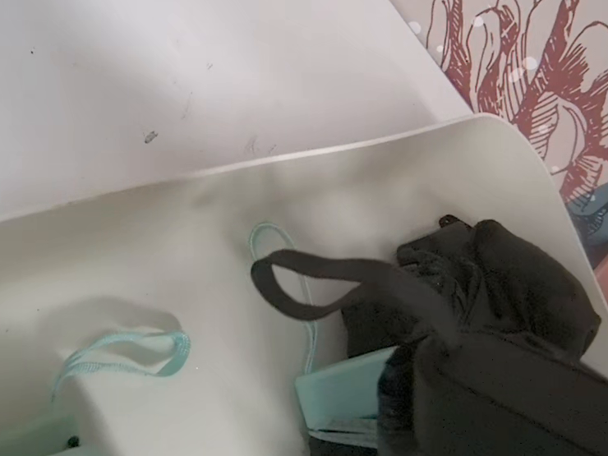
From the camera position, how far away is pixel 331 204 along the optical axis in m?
0.340

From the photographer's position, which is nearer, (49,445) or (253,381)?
(49,445)

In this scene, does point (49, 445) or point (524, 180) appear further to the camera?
point (524, 180)

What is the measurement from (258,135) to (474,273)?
0.133m

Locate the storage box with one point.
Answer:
(186, 175)

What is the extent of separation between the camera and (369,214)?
36.1 centimetres

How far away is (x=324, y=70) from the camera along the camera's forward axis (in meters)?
0.384

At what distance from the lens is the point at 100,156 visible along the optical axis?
247 mm

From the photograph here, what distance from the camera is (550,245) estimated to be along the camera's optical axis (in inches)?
14.04

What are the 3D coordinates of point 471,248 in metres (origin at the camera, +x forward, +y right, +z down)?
(0.329, 0.088, 0.011)

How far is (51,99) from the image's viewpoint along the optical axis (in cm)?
23.9

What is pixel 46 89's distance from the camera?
0.239 m

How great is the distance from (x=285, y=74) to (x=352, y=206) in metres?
0.089

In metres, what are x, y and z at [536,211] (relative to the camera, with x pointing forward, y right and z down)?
(0.359, 0.132, -0.009)

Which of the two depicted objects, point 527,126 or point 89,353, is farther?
point 527,126

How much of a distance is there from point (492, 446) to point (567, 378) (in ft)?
0.069

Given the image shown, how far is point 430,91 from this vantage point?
466 mm

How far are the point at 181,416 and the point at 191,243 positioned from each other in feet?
0.250
